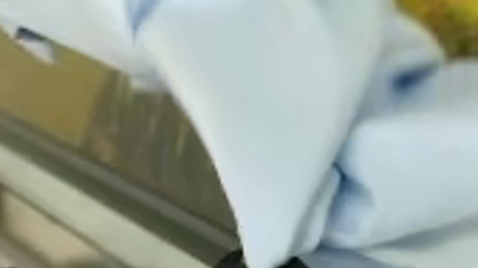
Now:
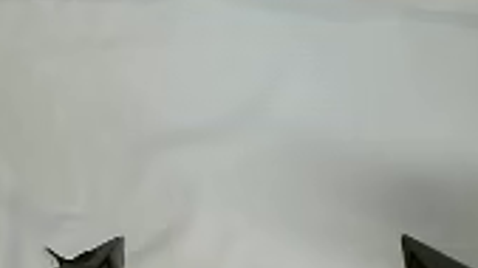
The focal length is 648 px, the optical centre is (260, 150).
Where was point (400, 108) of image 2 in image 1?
out of view
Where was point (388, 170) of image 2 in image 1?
out of view
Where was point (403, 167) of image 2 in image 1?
out of view
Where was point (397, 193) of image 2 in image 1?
out of view
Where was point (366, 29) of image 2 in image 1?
out of view
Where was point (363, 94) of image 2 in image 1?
out of view
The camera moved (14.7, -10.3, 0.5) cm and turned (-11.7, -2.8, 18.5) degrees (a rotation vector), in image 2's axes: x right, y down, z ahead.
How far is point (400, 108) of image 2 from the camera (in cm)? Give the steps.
Match in image 1: out of view, so can't triangulate
Estimated depth ≈ 28.6 cm
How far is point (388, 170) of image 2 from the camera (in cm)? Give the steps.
Match in image 1: out of view, so can't triangulate
Estimated depth ≈ 29.7 cm
